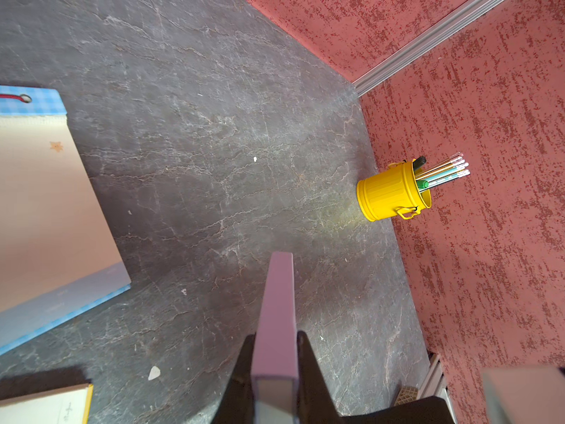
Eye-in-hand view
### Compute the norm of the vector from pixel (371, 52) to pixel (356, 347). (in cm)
66.2 centimeters

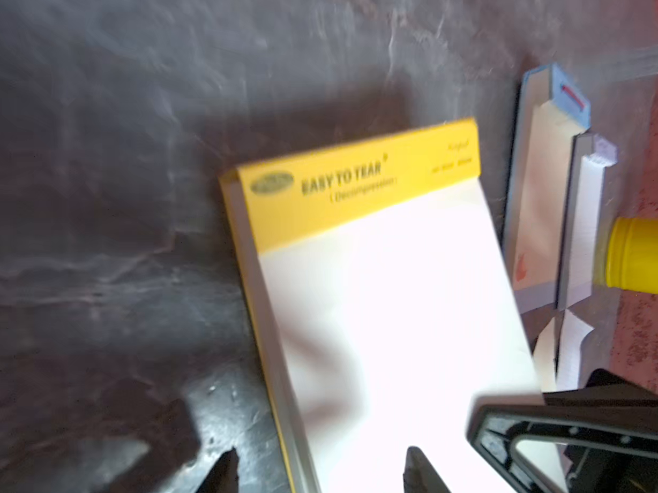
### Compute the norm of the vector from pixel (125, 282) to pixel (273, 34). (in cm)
7.5 centimeters

